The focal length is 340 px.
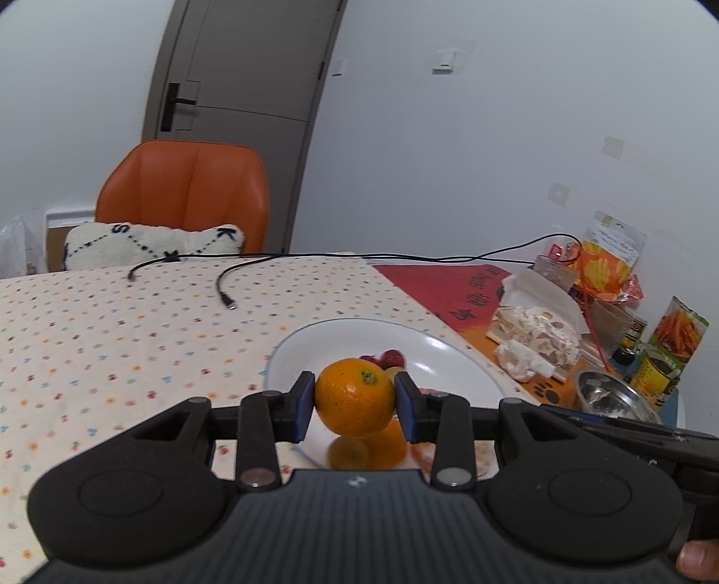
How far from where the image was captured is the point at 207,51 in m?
1.106

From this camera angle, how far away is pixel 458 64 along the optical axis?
88.0 centimetres

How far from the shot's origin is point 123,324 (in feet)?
0.938

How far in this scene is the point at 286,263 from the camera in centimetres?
53.1

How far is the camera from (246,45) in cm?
118.8

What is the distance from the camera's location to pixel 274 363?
0.812 ft

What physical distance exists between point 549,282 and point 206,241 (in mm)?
684

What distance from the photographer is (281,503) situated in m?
0.051

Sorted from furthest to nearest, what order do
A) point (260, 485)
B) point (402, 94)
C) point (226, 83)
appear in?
point (226, 83)
point (402, 94)
point (260, 485)

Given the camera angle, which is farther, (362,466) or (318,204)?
(318,204)

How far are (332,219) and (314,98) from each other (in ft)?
2.301

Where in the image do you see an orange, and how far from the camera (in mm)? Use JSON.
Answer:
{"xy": [353, 396], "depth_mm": 129}

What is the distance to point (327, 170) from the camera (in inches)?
60.56

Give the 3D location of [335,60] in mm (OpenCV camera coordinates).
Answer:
(-118, -1251, 1418)

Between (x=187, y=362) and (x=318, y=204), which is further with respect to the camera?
(x=318, y=204)

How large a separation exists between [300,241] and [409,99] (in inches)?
38.11

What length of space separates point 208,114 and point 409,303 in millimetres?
1414

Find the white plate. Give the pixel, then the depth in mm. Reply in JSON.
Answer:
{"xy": [449, 355], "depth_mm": 325}

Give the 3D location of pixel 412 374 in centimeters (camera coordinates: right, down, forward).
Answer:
(5.4, 7.3, 32.1)
